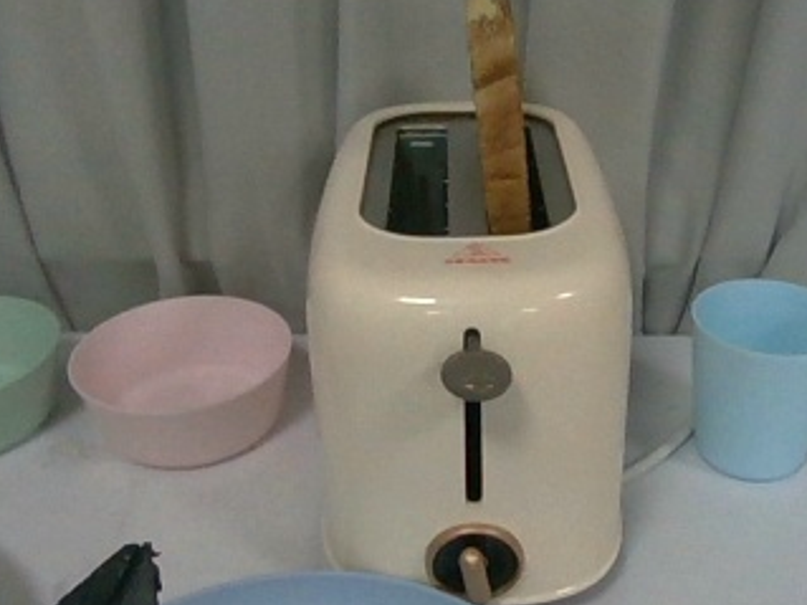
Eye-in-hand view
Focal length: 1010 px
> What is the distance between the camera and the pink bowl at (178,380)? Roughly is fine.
0.59 m
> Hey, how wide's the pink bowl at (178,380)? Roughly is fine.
0.11 m
